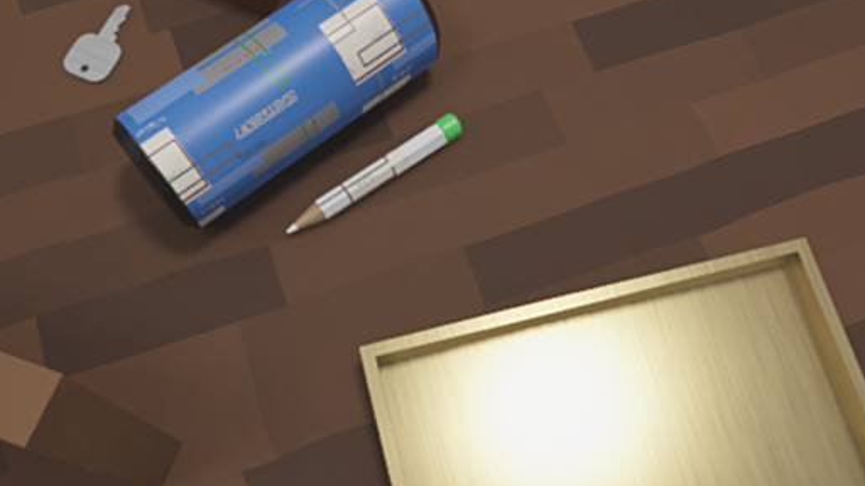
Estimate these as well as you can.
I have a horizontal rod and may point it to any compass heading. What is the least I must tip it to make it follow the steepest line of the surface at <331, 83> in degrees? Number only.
51

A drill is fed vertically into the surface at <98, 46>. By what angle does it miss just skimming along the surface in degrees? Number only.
89

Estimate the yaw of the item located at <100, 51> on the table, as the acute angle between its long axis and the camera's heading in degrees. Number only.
26

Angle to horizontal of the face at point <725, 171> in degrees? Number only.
0

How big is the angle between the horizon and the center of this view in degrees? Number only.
67

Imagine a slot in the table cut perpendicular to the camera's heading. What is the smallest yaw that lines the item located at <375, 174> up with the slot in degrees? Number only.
36

